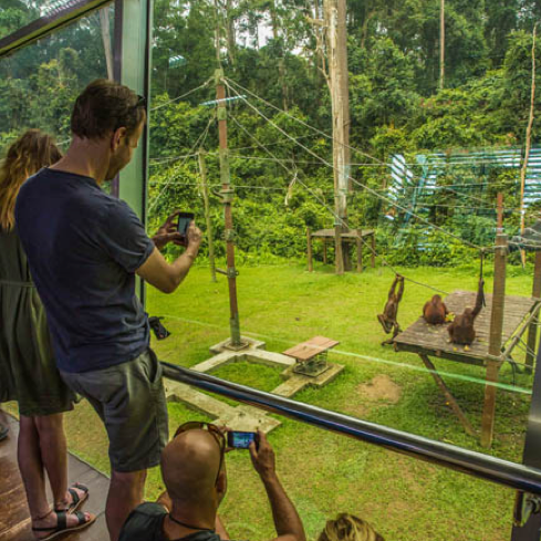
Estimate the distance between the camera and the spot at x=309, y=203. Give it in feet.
9
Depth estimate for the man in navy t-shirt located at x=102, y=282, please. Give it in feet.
6
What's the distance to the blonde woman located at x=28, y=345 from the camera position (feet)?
7
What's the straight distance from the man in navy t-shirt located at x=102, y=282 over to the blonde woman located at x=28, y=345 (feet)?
2
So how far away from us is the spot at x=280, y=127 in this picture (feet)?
9
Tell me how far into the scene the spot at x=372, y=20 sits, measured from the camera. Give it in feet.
8
